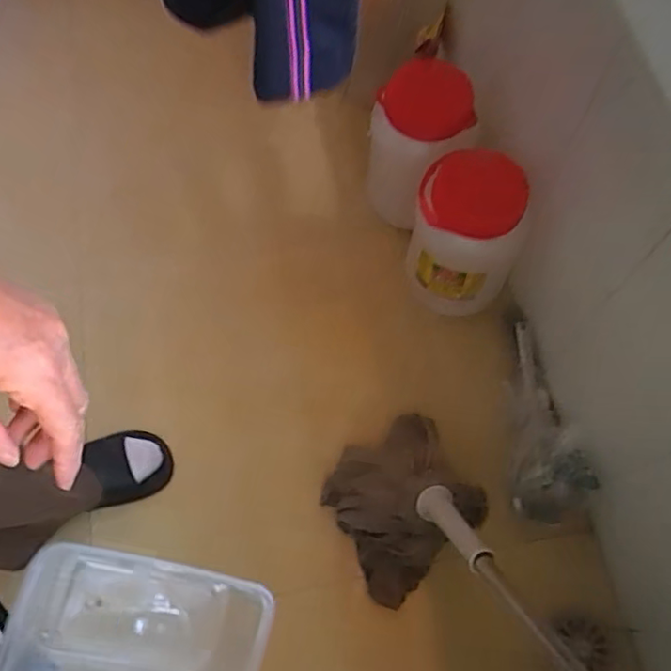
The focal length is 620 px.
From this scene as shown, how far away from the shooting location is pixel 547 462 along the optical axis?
954mm

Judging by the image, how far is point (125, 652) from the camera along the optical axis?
19.01 inches

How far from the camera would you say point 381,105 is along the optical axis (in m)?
0.966

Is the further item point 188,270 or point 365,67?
point 188,270

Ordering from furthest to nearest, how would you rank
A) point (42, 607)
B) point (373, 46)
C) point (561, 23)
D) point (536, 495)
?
1. point (373, 46)
2. point (536, 495)
3. point (561, 23)
4. point (42, 607)

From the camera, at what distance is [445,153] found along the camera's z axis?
3.186ft

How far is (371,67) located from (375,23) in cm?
13.4

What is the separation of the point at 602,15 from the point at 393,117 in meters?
0.332

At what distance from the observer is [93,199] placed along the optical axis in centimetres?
217.0

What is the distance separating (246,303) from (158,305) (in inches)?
12.40

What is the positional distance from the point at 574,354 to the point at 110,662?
84.1 cm

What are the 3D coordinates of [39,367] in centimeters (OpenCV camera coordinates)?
(-14.4, 1.6, 30.3)

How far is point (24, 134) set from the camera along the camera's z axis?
201.2 cm

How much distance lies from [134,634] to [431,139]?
79.0 centimetres

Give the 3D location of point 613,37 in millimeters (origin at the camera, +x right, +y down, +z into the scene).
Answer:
(344, -369, 771)

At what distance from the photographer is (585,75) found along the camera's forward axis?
844mm

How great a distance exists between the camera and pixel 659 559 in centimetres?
92.4

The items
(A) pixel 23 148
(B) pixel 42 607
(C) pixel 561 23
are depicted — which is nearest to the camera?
(B) pixel 42 607

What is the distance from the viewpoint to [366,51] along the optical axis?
1.363m

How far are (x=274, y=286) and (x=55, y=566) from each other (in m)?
1.778

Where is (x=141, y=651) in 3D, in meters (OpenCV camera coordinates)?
(-0.152, 0.247, 0.487)

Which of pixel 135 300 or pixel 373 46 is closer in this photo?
pixel 373 46

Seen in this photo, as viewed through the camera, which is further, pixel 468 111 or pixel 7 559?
pixel 468 111
